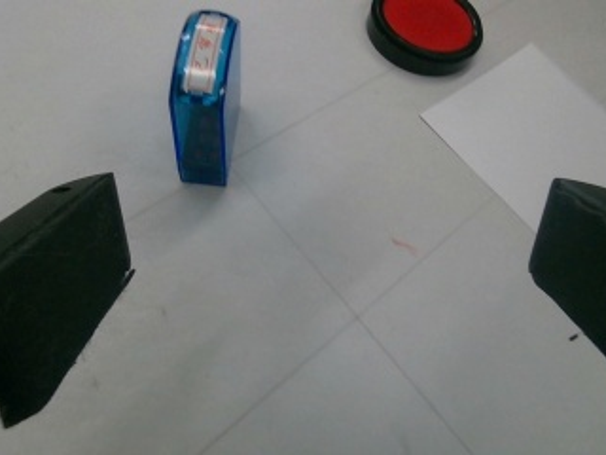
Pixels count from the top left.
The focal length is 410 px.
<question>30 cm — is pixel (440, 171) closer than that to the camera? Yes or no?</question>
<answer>Yes</answer>
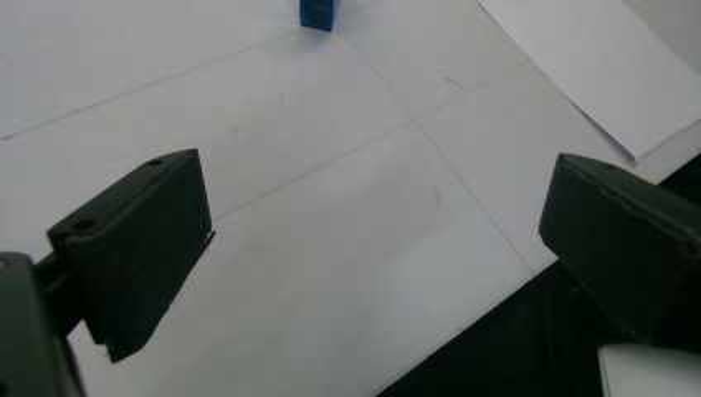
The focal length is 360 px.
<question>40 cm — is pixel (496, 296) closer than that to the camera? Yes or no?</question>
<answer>Yes</answer>
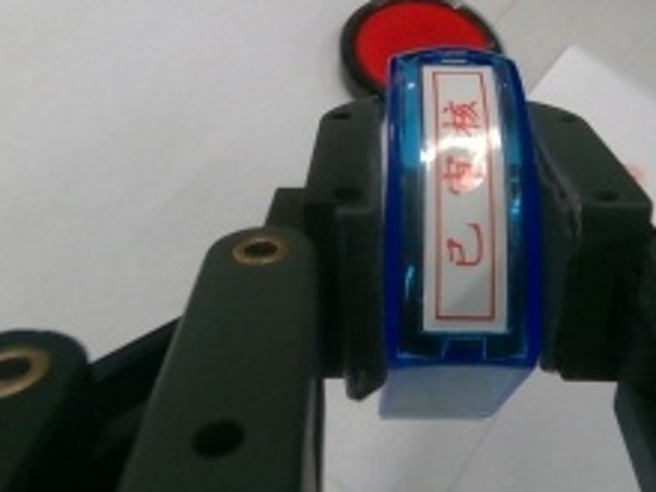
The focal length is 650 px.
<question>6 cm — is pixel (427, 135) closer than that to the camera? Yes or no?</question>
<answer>No</answer>
